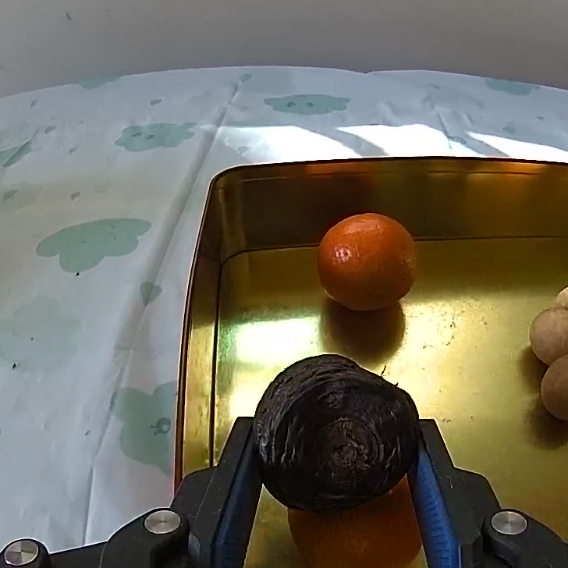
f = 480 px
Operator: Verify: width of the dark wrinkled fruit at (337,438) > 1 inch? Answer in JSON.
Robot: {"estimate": true}
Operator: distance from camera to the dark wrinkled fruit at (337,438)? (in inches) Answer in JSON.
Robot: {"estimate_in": 4.0}
